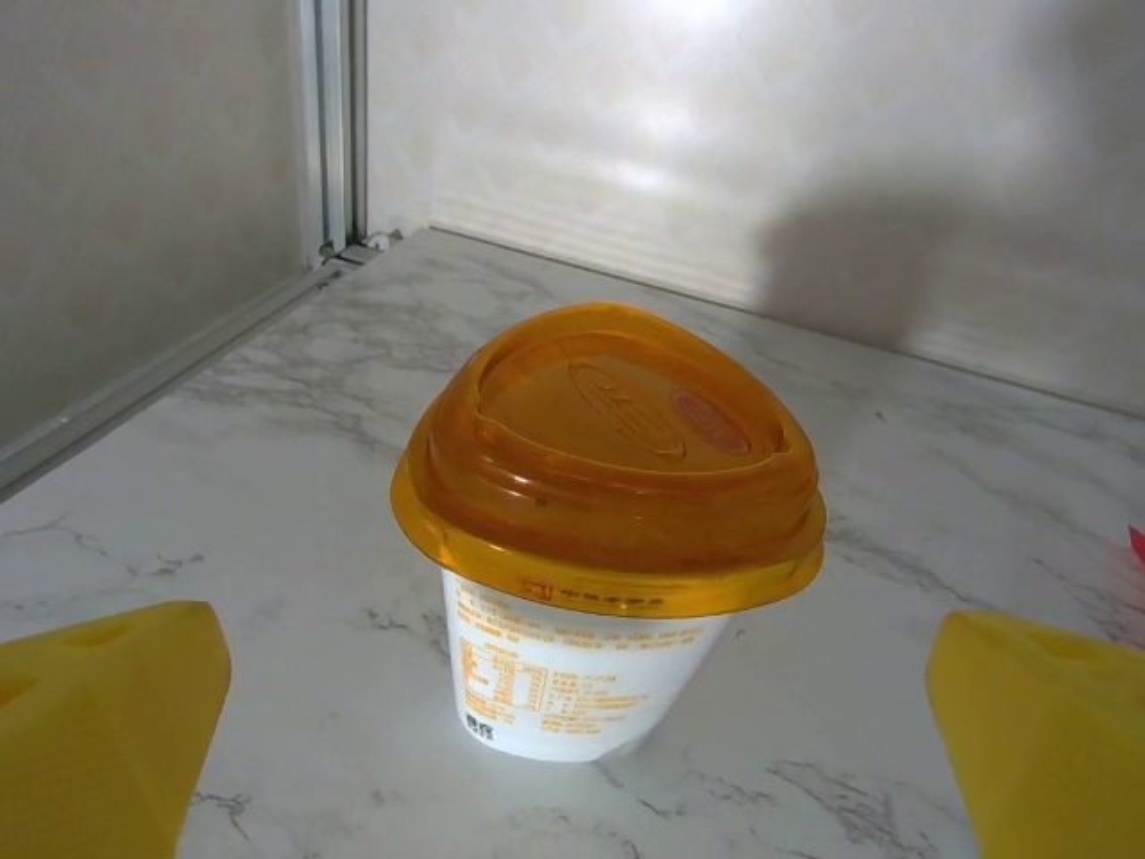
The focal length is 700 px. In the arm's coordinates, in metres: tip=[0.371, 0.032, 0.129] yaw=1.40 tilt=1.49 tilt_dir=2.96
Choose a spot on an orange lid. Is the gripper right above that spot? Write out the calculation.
Orange lid: pixel (610, 484)
Going straight down, the gripper lands: below the picture
Offset right in the picture ≈ 0.007 m
Offset up in the picture ≈ 0.046 m
Picture right, in the arm's axes = (cos(yaw), sin(yaw)) = (cos(1.40), sin(1.40)) = (0.170, 0.985)
Picture up, in the arm's axes = (-sin(yaw), cos(yaw)) = (-0.985, 0.170)
Move = offset right · picture right + offset up · picture up = 0.007 · (0.170, 0.985) + 0.046 · (-0.985, 0.170) = (-0.044, 0.015) m
New position = tip + move = (0.371, 0.032) + (-0.044, 0.015) = (0.327, 0.047) m
Length of the move = √((-0.044)² + 0.015²) = 0.046 m
Lined up (within 0.02 m)? 0.046 ≥ 0.02, so no
